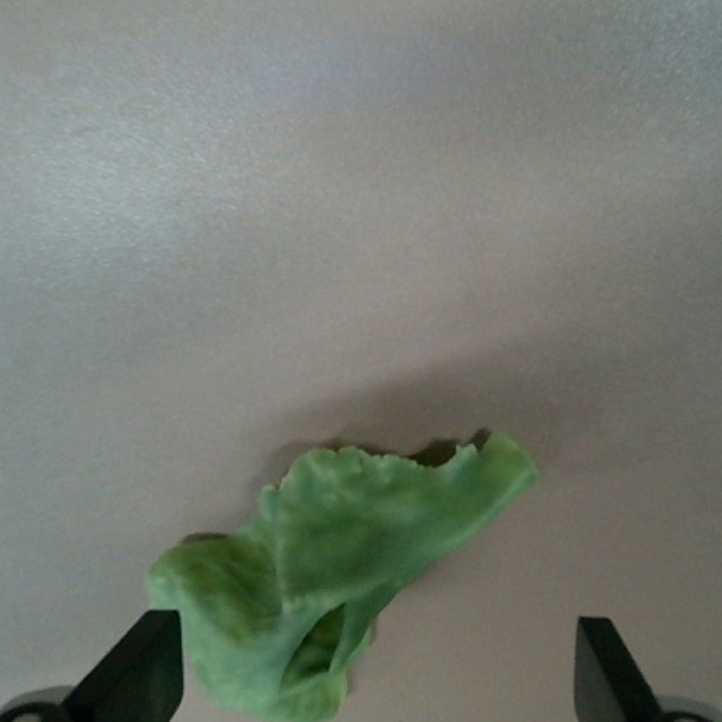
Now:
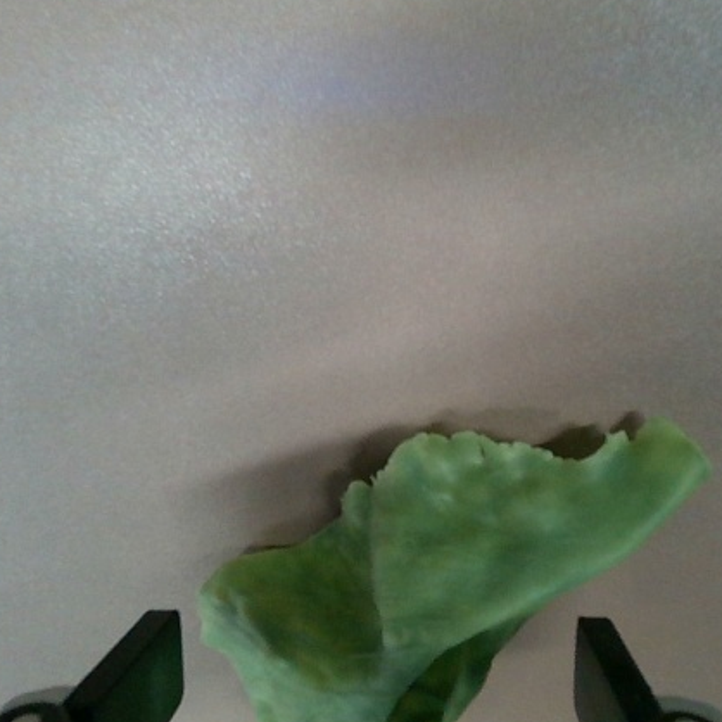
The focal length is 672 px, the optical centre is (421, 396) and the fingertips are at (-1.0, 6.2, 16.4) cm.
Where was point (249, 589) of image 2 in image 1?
[186, 571]
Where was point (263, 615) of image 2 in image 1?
[196, 591]
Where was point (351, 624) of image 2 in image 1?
[261, 595]
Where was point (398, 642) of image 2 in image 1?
[293, 607]
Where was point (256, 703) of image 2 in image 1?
[194, 663]
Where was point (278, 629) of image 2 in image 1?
[207, 601]
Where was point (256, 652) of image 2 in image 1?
[190, 620]
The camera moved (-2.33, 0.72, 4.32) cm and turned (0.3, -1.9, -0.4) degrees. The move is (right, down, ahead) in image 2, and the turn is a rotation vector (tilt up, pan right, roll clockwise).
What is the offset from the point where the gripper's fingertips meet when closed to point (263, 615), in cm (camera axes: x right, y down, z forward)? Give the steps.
Match in image 1: (196, 591)
Lens distortion: small
With the camera's turn undone = (196, 591) rotated by (-0.3, 1.9, 0.4) degrees = (219, 591)
Shift in x = 219 − 263 = -44 px
Pixels from centre = 219 − 421 = -202 px
Depth = (focal length × move right − pixels from centre × move ahead) ÷ shift = (672 × (-2.33) − (-202) × 4.32) ÷ (-44) = (-1565.76 − (-872.64)) ÷ (-44) = -693.12 ÷ (-44) = 15.8 cm
Right of the camera = (x − centre x) × depth ÷ focal length = (263 − 421) × 15.8 ÷ 672 = -3.7 cm
Down from the camera = (y − centre y) × depth ÷ focal length = (615 − 396) × 15.8 ÷ 672 = 5.1 cm
Offset = (right, down, depth) − fingertips = (-3.7, 5.1, 15.8) − (-1.0, 6.2, 16.4) = (-2.7, -1.1, -0.6) cm
Between the fingers? maybe
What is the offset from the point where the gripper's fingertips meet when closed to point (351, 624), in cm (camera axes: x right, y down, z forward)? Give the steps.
Match in image 1: (261, 595)
Lens distortion: small
With the camera's turn undone = (261, 595) rotated by (-0.3, 1.9, 0.4) degrees = (283, 596)
Shift in x = 283 − 351 = -68 px
Pixels from centre = 283 − 421 = -138 px
Depth = (focal length × move right − pixels from centre × move ahead) ÷ shift = (672 × (-2.33) − (-138) × 4.32) ÷ (-68) = (-1565.76 − (-596.16)) ÷ (-68) = -969.6 ÷ (-68) = 14.3 cm
Right of the camera = (x − centre x) × depth ÷ focal length = (351 − 421) × 14.3 ÷ 672 = -1.5 cm
Down from the camera = (y − centre y) × depth ÷ focal length = (624 − 396) × 14.3 ÷ 672 = 4.9 cm
Offset = (right, down, depth) − fingertips = (-1.5, 4.9, 14.3) − (-1.0, 6.2, 16.4) = (-0.5, -1.3, -2.1) cm
Between the fingers? maybe
